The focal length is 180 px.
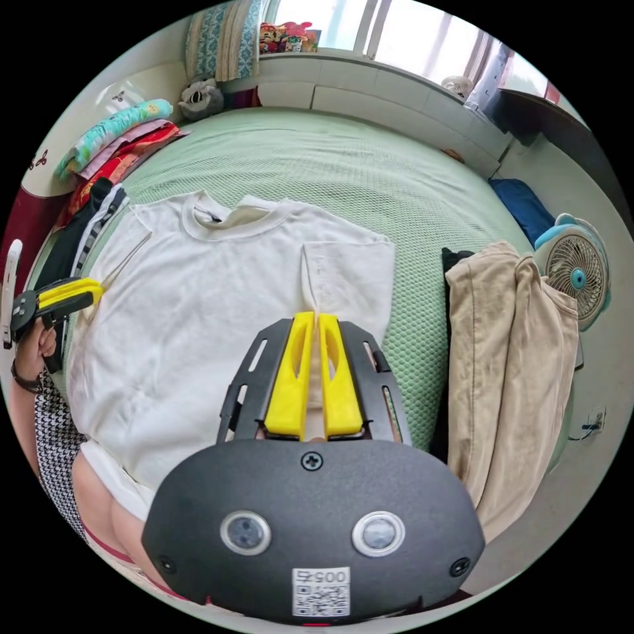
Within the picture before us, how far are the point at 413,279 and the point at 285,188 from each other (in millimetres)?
259

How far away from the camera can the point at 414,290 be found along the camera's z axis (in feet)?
0.723

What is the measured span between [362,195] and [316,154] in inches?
8.74

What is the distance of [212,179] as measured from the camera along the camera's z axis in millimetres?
272

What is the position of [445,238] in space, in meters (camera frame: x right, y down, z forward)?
(0.232, -0.152, 0.276)

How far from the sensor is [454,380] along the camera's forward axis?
132 mm

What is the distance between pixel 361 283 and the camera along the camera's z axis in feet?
0.684

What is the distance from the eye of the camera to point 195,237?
8.58 inches

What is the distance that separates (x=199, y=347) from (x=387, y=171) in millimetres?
554

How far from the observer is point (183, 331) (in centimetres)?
17.6

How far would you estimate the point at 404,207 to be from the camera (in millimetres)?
295

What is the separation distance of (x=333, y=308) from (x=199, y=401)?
169 mm

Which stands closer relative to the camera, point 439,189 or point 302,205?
point 302,205

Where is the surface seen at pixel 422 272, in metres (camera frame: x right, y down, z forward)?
(0.146, -0.068, 0.234)

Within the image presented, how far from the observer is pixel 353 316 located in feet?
0.635

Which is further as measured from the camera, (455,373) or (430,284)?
(430,284)

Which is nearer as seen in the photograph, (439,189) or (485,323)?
(485,323)

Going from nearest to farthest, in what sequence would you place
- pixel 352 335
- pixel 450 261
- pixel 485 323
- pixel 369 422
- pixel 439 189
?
pixel 369 422, pixel 352 335, pixel 485 323, pixel 450 261, pixel 439 189

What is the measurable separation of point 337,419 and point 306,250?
20.3 centimetres

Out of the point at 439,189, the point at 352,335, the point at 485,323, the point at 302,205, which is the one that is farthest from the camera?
the point at 439,189

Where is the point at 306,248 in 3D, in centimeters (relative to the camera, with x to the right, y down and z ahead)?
(-1.8, -9.1, 22.3)

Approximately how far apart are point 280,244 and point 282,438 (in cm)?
22.3

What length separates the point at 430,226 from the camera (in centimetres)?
28.2
